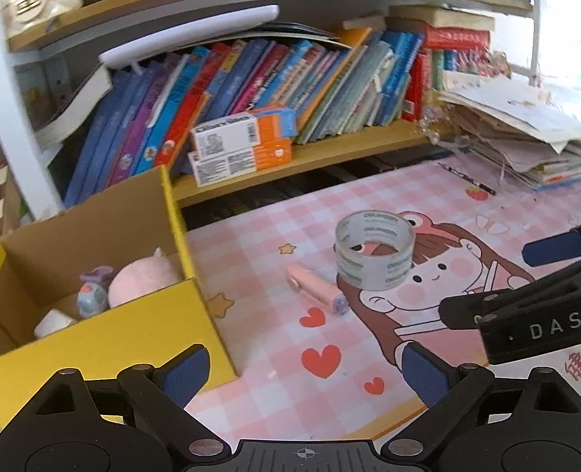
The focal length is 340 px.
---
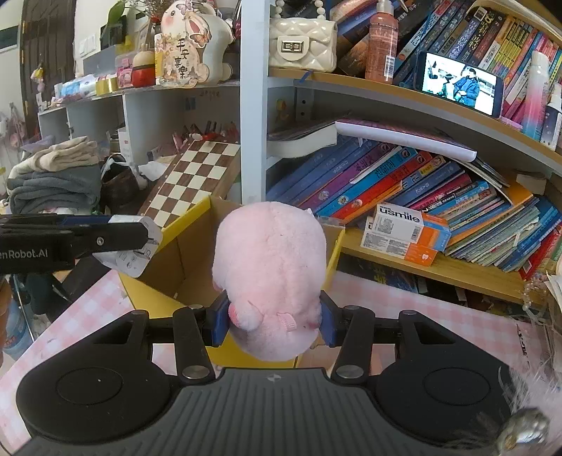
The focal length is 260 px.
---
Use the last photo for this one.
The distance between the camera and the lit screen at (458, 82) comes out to 0.275m.
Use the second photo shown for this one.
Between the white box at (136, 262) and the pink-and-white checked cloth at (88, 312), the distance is 0.305m.
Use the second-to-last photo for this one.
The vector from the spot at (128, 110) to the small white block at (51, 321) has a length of 0.301m.
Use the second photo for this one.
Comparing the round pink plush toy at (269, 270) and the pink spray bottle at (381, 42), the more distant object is the pink spray bottle.
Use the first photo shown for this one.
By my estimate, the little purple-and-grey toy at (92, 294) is 0.316m from the camera.
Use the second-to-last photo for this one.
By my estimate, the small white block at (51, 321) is 0.304m from the camera.
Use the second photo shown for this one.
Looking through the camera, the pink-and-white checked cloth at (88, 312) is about 0.353m away.
